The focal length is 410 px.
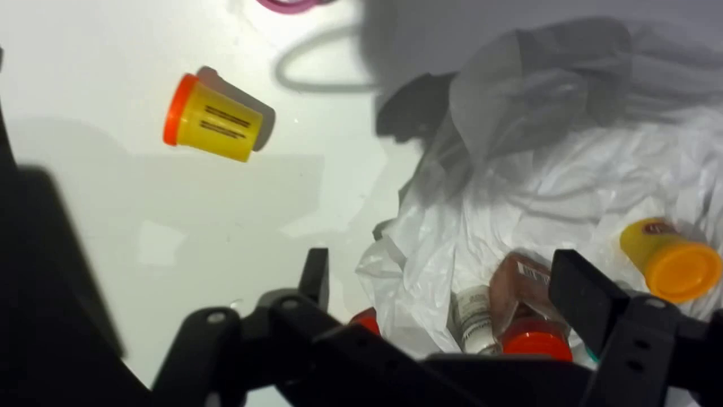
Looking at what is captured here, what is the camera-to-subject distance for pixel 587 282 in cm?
13.4

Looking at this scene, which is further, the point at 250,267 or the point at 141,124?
the point at 250,267

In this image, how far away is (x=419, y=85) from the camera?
302 millimetres

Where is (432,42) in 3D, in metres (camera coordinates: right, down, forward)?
(0.048, -0.114, 0.288)

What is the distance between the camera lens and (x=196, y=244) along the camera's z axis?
36.7 cm

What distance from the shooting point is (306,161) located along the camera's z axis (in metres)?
0.329

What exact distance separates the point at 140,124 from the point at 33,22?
8.9 cm

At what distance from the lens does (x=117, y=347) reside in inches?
16.87

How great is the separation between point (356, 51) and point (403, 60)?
3.4 cm

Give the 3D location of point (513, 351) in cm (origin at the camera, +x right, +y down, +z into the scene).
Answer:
(9.8, 9.5, 27.1)

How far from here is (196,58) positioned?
0.294 m

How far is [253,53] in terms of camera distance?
29.2 centimetres

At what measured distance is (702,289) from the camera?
311 millimetres

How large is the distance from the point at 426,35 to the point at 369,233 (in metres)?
0.166

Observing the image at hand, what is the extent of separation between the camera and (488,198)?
1.101 ft

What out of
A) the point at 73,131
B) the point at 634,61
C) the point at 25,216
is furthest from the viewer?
the point at 25,216

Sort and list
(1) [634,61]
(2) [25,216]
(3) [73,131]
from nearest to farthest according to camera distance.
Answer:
(1) [634,61] → (3) [73,131] → (2) [25,216]

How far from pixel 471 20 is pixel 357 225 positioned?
0.589 feet

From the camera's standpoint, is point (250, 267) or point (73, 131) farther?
point (250, 267)

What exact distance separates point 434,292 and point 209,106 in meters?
0.213

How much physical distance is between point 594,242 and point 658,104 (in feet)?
0.392

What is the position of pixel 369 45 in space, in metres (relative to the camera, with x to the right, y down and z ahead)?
(0.004, -0.112, 0.289)

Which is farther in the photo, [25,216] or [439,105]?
[25,216]
